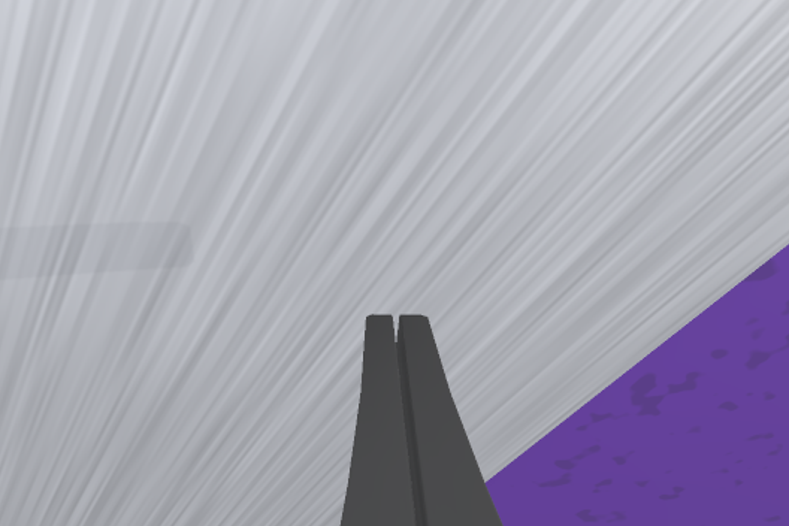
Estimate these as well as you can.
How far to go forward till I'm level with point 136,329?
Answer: 2 centimeters.
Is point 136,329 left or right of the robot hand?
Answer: Left.
